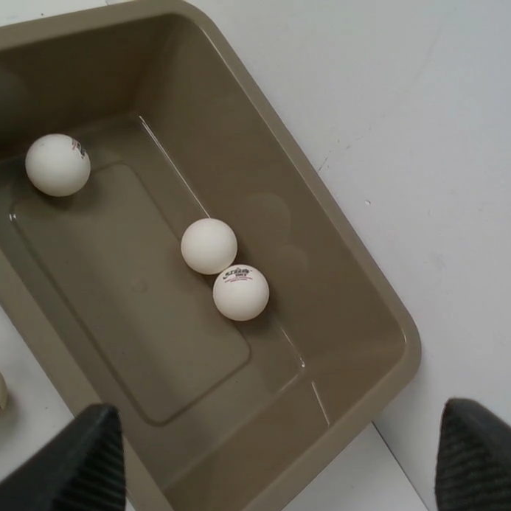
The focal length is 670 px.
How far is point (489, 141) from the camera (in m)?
0.378
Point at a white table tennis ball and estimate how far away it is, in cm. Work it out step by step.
Pixel: (57, 164)
Endpoints: (25, 165), (90, 165)
Size in the image = 90 - 25 = 65 px
Real size ≈ 4.0 cm
Depth = focal length * real size / size in the image = 670 * 4.0 / 65 = 41.2 cm
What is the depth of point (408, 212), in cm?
43.3
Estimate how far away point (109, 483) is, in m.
0.107
